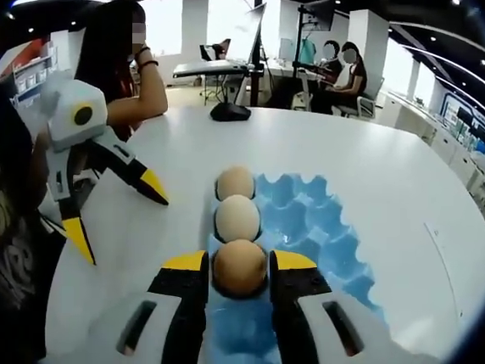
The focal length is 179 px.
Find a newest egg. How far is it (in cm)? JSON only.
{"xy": [238, 265], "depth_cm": 10.2}
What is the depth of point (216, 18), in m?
3.037
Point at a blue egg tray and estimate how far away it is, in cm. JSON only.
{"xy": [324, 235], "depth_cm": 14.4}
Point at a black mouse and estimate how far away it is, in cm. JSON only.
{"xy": [230, 112], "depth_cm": 42.0}
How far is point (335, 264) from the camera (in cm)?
12.9
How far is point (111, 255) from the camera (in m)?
0.142
